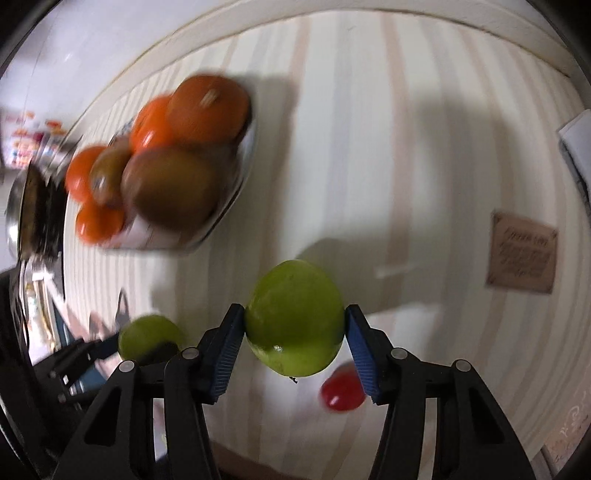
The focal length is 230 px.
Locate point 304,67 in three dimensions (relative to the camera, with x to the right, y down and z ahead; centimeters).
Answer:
(0.9, -15.1, 14.3)

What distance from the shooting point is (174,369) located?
65mm

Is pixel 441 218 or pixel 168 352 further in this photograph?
pixel 168 352

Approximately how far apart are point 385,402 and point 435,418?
0.117m

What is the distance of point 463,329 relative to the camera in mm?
110

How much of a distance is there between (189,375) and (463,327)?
5.98 inches

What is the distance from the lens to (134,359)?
5.06 inches

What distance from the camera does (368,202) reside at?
0.432 feet

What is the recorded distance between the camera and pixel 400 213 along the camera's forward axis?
0.125m

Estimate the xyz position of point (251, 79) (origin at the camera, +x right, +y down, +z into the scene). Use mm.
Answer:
(-38, -153, 160)

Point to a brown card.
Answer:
(522, 253)

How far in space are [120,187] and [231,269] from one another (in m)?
0.124

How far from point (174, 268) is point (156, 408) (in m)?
0.231

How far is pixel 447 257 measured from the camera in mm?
115

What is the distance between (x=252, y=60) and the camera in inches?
6.29

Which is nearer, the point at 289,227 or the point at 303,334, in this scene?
the point at 303,334

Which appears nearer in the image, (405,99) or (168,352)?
(405,99)

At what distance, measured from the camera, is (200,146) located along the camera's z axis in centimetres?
12.2
